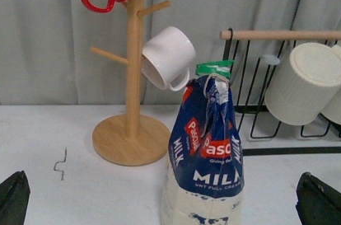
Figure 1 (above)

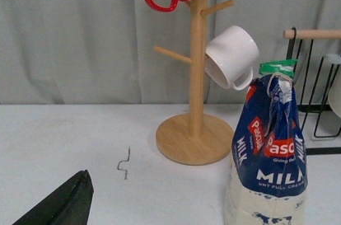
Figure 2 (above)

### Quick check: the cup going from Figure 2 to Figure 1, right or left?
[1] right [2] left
[2]

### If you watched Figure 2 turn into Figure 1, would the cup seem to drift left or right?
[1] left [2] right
[1]

